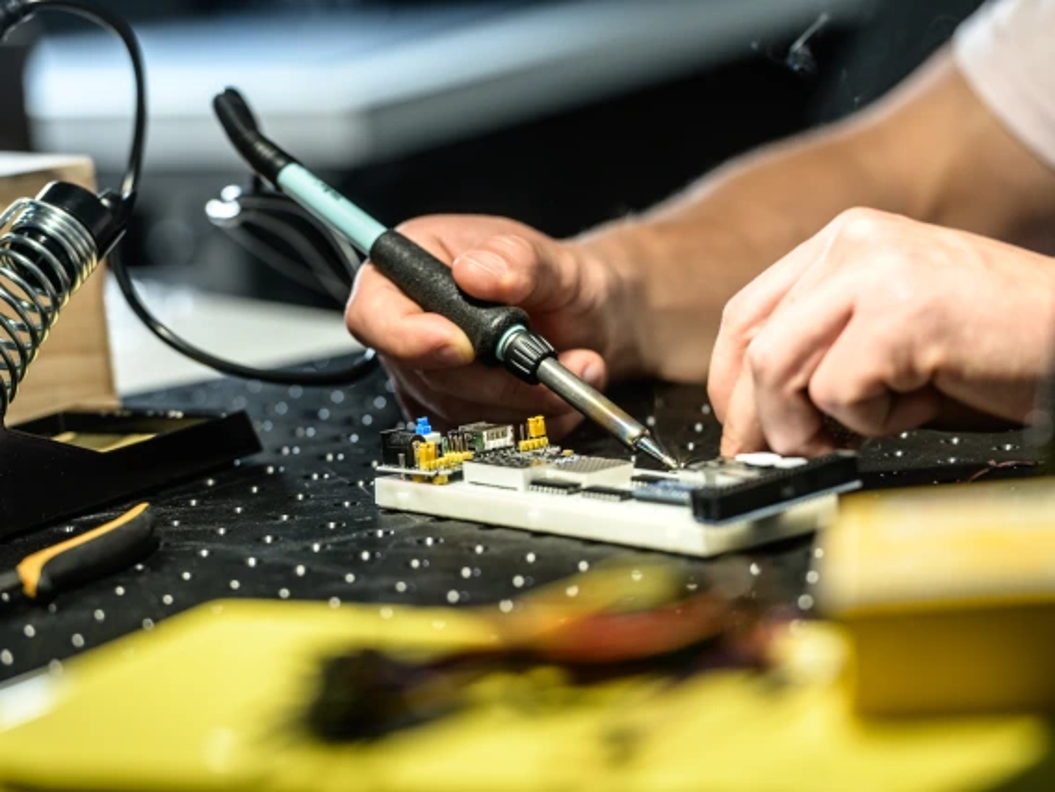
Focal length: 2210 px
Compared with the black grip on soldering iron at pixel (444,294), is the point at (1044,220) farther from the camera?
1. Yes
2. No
1.
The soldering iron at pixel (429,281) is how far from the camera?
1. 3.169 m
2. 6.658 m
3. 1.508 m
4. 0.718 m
4.
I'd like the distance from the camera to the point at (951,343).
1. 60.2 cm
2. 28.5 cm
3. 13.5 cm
1.
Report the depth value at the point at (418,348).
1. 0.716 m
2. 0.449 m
1.
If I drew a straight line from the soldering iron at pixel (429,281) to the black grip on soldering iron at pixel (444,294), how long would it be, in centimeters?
0.8 cm
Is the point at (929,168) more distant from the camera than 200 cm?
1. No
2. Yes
1.
